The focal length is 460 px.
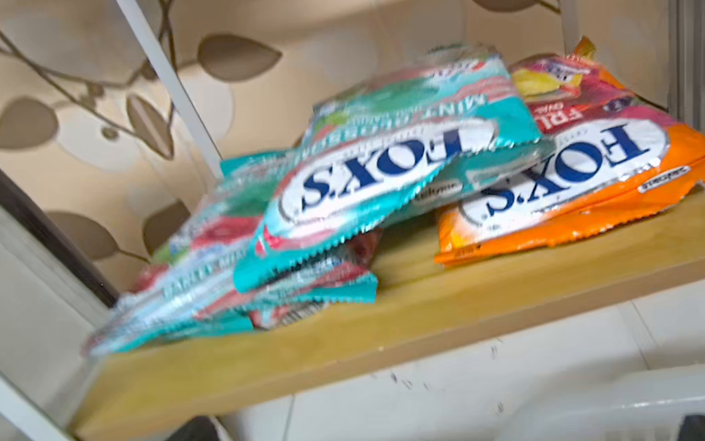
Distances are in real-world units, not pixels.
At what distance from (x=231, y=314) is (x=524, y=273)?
122mm

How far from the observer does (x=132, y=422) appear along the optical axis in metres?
0.219

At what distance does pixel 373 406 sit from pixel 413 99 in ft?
0.776

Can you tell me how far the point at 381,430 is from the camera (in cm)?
35.2

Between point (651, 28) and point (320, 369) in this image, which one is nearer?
point (320, 369)

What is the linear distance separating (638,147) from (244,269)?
17.2 cm

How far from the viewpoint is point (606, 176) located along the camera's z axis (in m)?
0.181

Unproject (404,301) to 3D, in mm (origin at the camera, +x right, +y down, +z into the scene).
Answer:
(25, 32, 203)

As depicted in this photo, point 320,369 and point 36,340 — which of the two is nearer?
point 320,369

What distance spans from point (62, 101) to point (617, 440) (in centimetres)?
59.7

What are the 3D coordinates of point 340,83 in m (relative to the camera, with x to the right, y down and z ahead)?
(-0.009, -0.144, 0.518)

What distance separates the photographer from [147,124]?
1.863ft

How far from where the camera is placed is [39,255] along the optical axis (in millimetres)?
318

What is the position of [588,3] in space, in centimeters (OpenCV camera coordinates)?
(25.1, -21.7, 43.7)

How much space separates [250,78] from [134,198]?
210 mm

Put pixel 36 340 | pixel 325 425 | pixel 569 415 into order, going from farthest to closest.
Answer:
pixel 325 425, pixel 36 340, pixel 569 415

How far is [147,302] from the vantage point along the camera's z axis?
225 mm

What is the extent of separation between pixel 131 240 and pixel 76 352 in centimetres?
34.4

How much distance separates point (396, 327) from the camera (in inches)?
7.63

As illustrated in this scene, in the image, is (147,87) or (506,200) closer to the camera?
(506,200)

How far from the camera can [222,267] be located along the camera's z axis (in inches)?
8.58

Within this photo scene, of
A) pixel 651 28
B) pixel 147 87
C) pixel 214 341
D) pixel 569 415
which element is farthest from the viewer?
pixel 147 87

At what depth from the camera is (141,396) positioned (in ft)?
0.743
